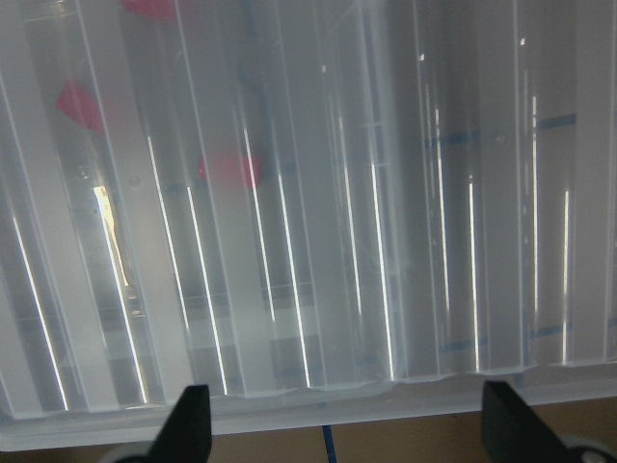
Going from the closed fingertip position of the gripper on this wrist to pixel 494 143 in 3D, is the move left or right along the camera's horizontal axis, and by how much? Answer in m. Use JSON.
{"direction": "right", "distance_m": 0.116}

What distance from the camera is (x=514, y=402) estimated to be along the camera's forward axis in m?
0.13

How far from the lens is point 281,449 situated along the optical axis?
0.56 meters

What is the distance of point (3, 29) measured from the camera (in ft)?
0.98

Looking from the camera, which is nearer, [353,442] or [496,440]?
[496,440]

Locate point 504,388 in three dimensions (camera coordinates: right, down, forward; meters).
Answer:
(0.059, 0.050, 0.139)

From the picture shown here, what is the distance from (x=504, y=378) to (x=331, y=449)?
11.27 inches

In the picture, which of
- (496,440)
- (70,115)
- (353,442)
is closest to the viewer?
(496,440)

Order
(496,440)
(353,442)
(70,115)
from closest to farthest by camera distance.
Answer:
(496,440)
(70,115)
(353,442)

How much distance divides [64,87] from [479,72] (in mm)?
287

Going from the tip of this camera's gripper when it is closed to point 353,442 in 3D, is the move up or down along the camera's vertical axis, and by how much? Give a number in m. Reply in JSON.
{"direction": "down", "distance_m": 0.206}

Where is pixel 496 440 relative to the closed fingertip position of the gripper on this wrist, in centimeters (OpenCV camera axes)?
(4.4, 0.4, -2.5)

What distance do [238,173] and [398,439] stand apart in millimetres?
413

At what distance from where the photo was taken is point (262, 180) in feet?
1.06

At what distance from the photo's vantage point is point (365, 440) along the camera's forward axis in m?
0.55

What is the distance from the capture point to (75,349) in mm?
358

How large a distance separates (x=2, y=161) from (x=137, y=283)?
0.426ft

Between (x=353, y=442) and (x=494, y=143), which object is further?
(x=353, y=442)

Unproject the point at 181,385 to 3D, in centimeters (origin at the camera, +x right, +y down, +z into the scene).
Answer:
(-10.9, 12.9, 36.5)

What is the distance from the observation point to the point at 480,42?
11.73 inches

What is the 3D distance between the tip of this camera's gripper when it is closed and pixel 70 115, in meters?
0.28

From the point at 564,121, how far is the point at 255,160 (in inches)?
8.58

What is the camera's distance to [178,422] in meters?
0.12

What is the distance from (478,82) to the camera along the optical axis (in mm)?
304

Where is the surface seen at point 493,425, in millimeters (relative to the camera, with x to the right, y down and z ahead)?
(55, 61, 137)

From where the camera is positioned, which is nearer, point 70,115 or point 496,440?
point 496,440

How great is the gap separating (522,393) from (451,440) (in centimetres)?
24.5
